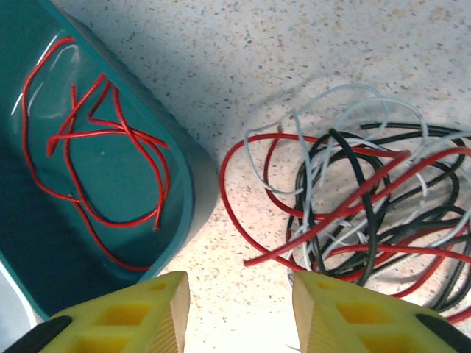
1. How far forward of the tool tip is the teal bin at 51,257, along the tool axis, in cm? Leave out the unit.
10.9
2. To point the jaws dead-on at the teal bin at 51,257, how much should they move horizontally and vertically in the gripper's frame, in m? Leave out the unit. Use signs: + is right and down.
[-0.151, 0.085]
